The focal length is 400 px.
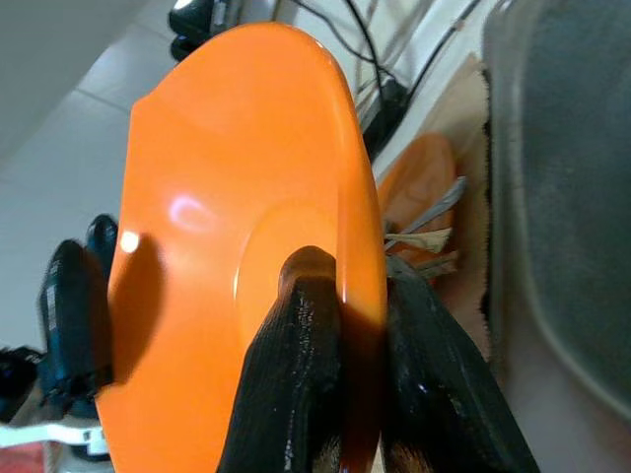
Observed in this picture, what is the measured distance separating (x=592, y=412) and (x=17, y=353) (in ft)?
0.966

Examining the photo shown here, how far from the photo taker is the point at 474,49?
361 mm

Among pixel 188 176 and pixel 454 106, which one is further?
pixel 454 106

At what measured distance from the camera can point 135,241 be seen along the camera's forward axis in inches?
8.86

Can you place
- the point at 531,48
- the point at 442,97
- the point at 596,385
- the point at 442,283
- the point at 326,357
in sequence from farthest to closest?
the point at 442,97 > the point at 531,48 > the point at 442,283 > the point at 596,385 > the point at 326,357

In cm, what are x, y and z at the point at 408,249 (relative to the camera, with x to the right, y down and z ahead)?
(7.5, 1.4, 30.7)

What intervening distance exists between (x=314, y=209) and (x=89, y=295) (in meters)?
0.128

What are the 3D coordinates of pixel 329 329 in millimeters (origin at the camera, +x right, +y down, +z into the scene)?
(3, 16, 63)

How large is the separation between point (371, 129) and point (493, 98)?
238 millimetres

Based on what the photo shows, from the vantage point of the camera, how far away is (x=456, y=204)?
0.904ft

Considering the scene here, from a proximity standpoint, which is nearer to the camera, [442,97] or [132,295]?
[132,295]

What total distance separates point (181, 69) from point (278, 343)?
14.8 cm

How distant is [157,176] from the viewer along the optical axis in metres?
0.213

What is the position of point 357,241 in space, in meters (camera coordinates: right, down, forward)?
(0.008, 0.002, 0.071)

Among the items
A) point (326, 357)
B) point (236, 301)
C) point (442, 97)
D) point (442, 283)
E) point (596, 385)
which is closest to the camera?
point (326, 357)

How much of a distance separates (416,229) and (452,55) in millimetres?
210

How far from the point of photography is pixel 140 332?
21.7cm

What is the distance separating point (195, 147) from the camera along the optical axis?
0.196m

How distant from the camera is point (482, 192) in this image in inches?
10.00

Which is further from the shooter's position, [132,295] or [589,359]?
[132,295]

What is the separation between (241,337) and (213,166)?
0.277 ft

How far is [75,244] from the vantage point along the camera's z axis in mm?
205

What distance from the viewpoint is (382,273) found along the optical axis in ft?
0.231
